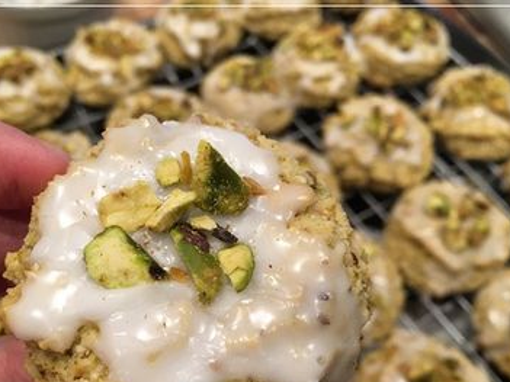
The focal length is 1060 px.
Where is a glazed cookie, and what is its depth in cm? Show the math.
Position in the image: (188, 291)
Endpoints: (7, 259), (365, 320)
Apparent size = √((365 − 7)² + (320 − 259)²) = 363 px
True size ≈ 5.1 cm
Depth = focal length × true size / apparent size = 1060 × 5.1 / 363 = 14.9 cm
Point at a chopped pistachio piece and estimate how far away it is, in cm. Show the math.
Position in the image: (119, 260)
Endpoints: (85, 247), (164, 278)
Apparent size = √((164 − 85)² + (278 − 247)²) = 85 px
True size ≈ 1.2 cm
Depth = focal length × true size / apparent size = 1060 × 1.2 / 85 = 15.0 cm
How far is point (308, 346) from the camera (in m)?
0.148
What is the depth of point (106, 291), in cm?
14.6
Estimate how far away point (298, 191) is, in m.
0.155
